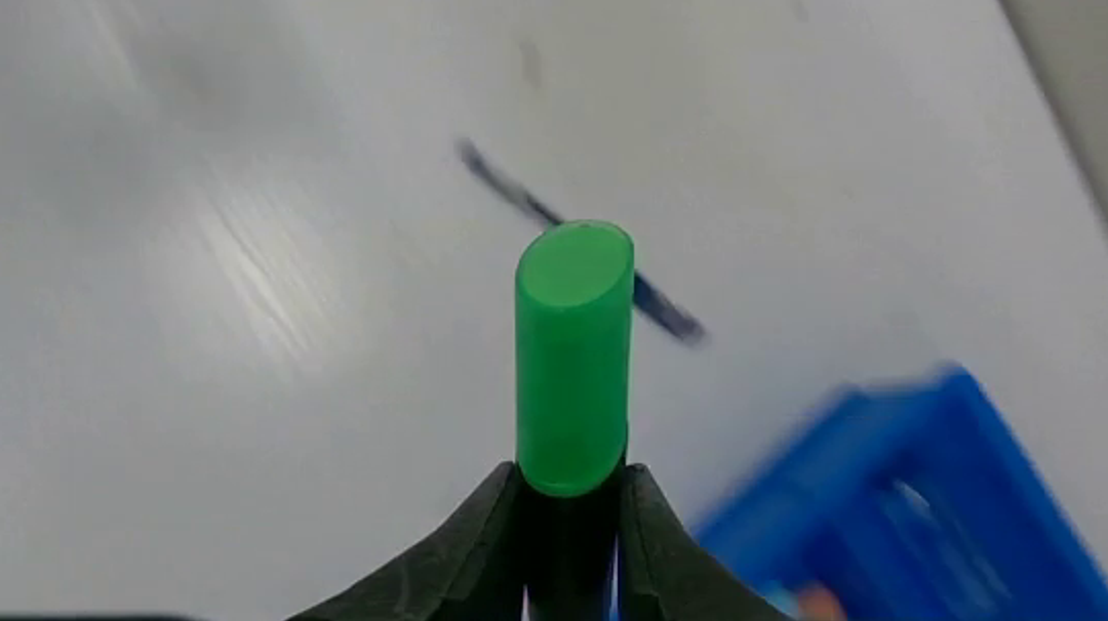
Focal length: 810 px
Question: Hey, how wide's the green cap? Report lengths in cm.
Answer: 1.6

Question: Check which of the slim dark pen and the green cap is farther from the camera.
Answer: slim dark pen

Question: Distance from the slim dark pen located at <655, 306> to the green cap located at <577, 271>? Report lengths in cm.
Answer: 31.1

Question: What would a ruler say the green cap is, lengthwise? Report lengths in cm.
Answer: 4.1

